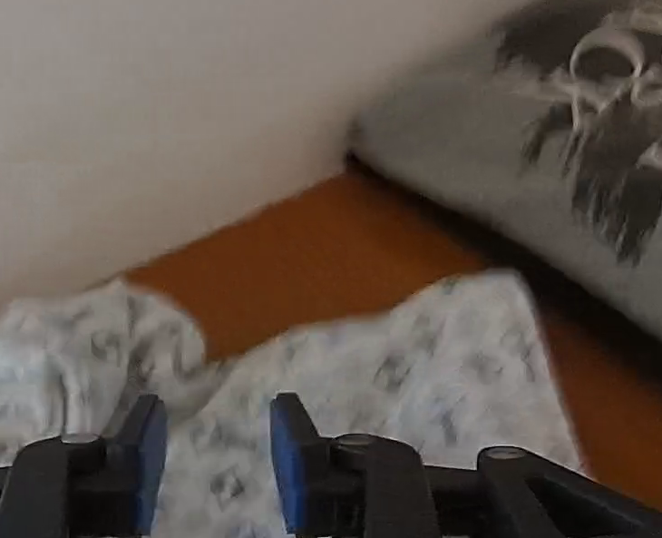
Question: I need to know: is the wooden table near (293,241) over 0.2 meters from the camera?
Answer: Yes.

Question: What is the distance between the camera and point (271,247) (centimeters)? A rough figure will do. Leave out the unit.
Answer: 31

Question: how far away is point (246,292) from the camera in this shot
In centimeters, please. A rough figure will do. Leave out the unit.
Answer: 29

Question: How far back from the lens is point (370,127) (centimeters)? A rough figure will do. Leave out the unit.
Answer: 32

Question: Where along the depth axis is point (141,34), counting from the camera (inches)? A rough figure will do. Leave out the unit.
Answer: 10

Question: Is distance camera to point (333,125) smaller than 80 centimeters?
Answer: Yes.

